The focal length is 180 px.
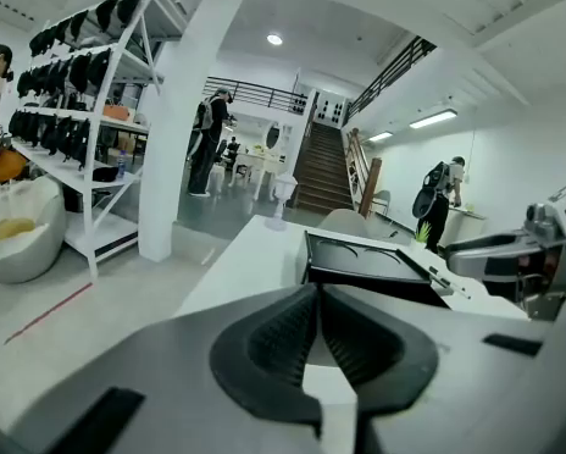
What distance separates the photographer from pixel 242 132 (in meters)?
6.64

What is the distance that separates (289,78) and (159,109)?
6711mm

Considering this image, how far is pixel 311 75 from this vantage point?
5.50 meters

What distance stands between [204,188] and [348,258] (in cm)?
275.0

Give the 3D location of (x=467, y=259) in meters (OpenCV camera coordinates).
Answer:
(0.187, 0.043, 0.136)

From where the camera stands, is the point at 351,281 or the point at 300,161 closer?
the point at 351,281

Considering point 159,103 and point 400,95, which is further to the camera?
point 400,95

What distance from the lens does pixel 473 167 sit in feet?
6.08

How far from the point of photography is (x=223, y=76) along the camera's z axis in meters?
5.65

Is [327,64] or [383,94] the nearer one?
[383,94]

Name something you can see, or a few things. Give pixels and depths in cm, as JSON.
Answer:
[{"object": "box", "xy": [361, 256], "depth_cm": 35.3}]

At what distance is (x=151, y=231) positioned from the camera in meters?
1.40

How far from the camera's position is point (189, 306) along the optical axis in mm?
247

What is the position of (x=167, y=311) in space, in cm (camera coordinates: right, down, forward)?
(-73.9, 55.3, 109.9)

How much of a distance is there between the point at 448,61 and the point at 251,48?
6.97 meters

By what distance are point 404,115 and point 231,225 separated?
3.98m

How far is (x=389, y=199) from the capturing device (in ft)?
13.68

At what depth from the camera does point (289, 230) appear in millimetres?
651
